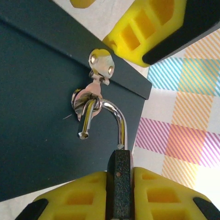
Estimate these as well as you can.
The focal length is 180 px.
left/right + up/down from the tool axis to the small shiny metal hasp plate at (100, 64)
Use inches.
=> 0.4 left and 2.1 up
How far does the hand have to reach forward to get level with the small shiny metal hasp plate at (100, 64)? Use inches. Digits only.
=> 0.8
